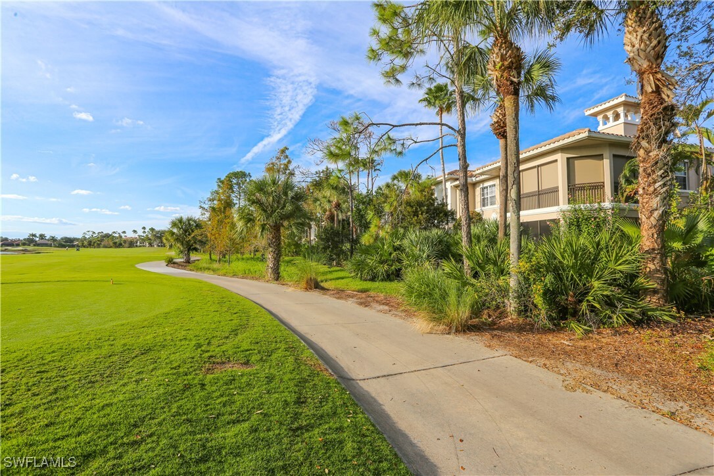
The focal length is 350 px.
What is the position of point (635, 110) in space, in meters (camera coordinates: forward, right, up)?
(20.08, 16.05, 7.33)

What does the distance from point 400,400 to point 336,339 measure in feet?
9.27

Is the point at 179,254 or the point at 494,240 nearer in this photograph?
the point at 494,240

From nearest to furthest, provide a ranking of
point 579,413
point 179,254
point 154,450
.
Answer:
1. point 154,450
2. point 579,413
3. point 179,254

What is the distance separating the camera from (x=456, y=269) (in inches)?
353

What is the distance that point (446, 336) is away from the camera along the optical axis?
689 cm

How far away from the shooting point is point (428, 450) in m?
3.17

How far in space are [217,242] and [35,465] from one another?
2816 cm

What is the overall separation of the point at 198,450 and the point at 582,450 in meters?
3.32

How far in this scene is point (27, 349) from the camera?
16.0 ft

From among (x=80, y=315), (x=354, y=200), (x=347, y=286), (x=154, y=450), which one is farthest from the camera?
(x=354, y=200)

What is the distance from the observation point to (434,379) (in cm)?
478

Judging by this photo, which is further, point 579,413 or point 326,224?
point 326,224

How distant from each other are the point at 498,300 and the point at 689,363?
3420 mm

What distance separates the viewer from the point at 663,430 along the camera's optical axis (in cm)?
342

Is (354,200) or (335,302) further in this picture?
(354,200)

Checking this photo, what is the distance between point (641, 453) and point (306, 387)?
3292mm

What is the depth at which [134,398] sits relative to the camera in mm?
3580

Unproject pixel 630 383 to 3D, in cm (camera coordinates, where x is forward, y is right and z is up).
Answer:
(450, 353, -188)

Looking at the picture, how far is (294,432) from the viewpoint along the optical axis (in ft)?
10.3

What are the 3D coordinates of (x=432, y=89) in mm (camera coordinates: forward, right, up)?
(13844, 3017, 5891)

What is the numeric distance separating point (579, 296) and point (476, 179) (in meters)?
19.4

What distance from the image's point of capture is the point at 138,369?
4344 millimetres
